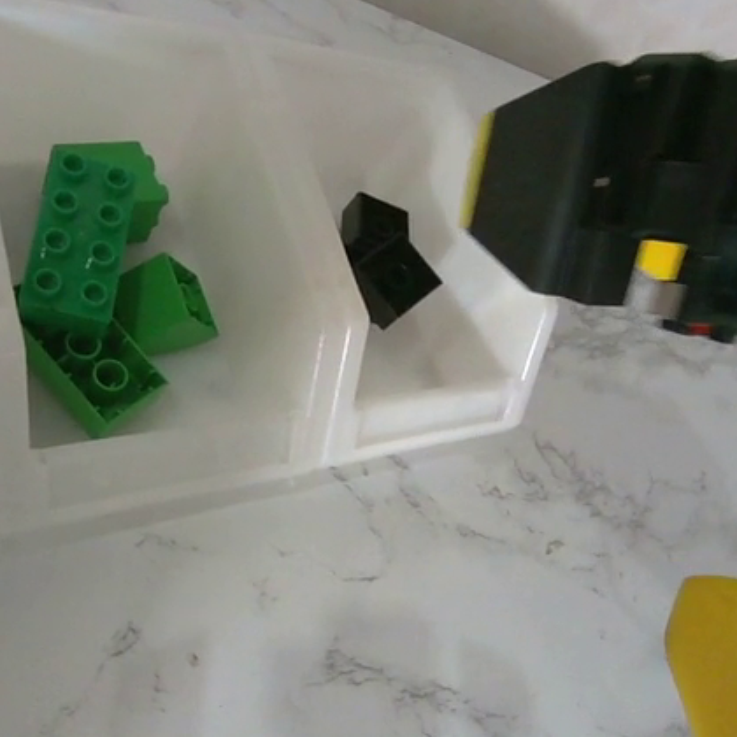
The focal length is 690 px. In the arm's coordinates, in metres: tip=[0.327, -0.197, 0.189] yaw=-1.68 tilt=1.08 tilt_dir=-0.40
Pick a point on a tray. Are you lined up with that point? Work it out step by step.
Tray: at (162, 499)
Spot straight below the gripper: (79, 694)
Offset right in the image ≈ 0.012 m
Offset up in the image ≈ 0.064 m
Image right, in the arm's axes = (cos(yaw), sin(yaw)) = (cos(-1.68), sin(-1.68)) = (-0.109, -0.994)
Image up, in the arm's axes = (-sin(yaw), cos(yaw)) = (0.994, -0.109)
Move = offset right × image right + offset up × image up = 0.012 × (-0.109, -0.994) + 0.064 × (0.994, -0.109) = (0.062, -0.019) m
New position = tip + move = (0.327, -0.197) + (0.062, -0.019) = (0.389, -0.216) m
Length of the move = √(0.062² + (-0.019)²) = 0.065 m
Lined up (within 0.02 m)? 0.065 ≥ 0.02, so no
